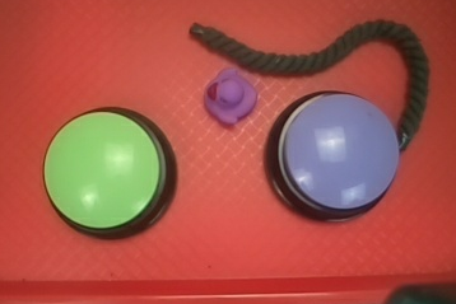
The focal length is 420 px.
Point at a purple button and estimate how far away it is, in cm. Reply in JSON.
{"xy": [339, 155], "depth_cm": 25.2}
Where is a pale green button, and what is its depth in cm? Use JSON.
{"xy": [106, 172], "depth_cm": 25.2}
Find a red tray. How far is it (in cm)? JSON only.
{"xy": [66, 5], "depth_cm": 29.0}
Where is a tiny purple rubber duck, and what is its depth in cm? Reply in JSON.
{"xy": [229, 97], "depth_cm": 26.3}
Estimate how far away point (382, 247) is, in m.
0.28
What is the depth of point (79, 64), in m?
0.29
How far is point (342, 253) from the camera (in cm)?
28.4
